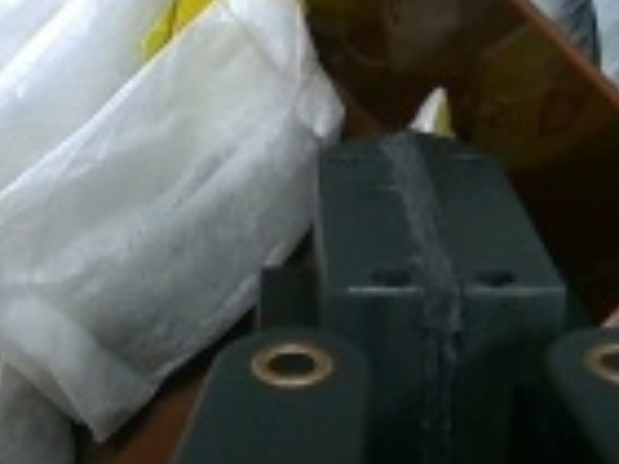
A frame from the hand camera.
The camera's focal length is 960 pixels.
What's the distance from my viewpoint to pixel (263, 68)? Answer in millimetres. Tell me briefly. The camera is separated from pixel (263, 68) by 121 mm.
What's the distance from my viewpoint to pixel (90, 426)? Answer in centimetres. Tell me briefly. Looking through the camera, pixel (90, 426) is about 12.1 cm away.
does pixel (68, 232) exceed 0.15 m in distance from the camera no
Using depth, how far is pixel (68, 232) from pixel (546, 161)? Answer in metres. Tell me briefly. Pixel (546, 161) lies at a distance from pixel (68, 232) of about 0.057 m.
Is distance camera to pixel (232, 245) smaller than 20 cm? yes
